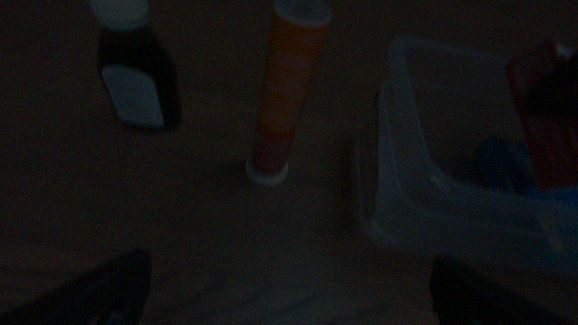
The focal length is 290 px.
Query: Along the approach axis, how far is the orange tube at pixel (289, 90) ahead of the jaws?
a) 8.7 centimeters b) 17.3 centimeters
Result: a) 8.7 centimeters
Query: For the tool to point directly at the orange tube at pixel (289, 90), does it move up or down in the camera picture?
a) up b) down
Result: a) up
